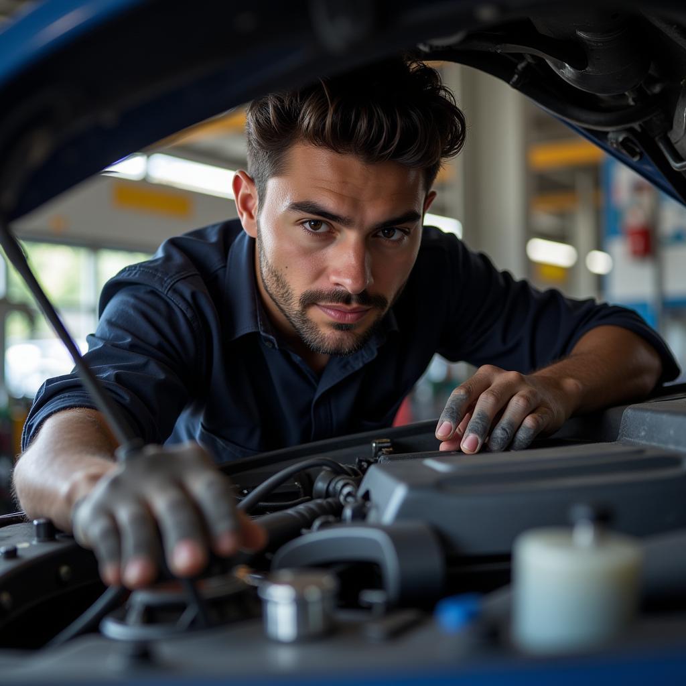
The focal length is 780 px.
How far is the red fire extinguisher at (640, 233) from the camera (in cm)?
567.2
